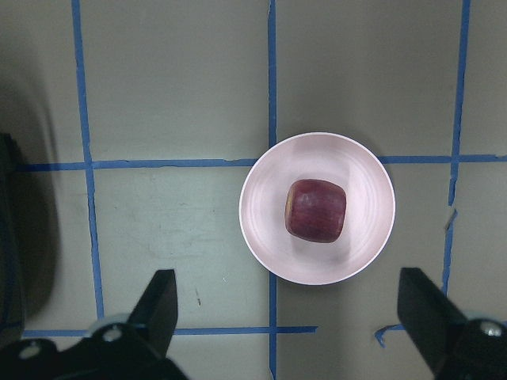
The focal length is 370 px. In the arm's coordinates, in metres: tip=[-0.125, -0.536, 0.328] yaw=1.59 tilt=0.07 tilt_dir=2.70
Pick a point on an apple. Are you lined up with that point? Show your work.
Apple: at (316, 209)
Going straight down, the gripper lands at: (266, 183)
Offset right in the image: about 0.053 m
Offset up in the image: about -0.020 m
Image right, in the arm's axes = (cos(yaw), sin(yaw)) = (cos(1.59), sin(1.59)) = (-0.019, 1.000)
Image up, in the arm's axes = (-sin(yaw), cos(yaw)) = (-1.000, -0.019)
Move = offset right * image right + offset up * image up = 0.053 * (-0.019, 1.000) + (-0.020) * (-1.000, -0.019) = (0.019, 0.053) m
New position = tip + move = (-0.125, -0.536) + (0.019, 0.053) = (-0.106, -0.483) m
Length of the move = sqrt(0.019^2 + 0.053^2) = 0.056 m
Lined up (within 0.02 m)? 0.056 >= 0.02, so no
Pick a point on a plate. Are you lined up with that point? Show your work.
Plate: at (261, 214)
Going straight down, the gripper lands at: (266, 183)
Offset right in the image: about -0.007 m
Offset up in the image: about -0.041 m
Image right, in the arm's axes = (cos(yaw), sin(yaw)) = (cos(1.59), sin(1.59)) = (-0.019, 1.000)
Image up, in the arm's axes = (-sin(yaw), cos(yaw)) = (-1.000, -0.019)
Move = offset right * image right + offset up * image up = -0.007 * (-0.019, 1.000) + (-0.041) * (-1.000, -0.019) = (0.041, -0.006) m
New position = tip + move = (-0.125, -0.536) + (0.041, -0.006) = (-0.084, -0.542) m
Length of the move = sqrt(0.041^2 + (-0.006)^2) = 0.041 m
Lined up (within 0.02 m)? 0.041 >= 0.02, so no
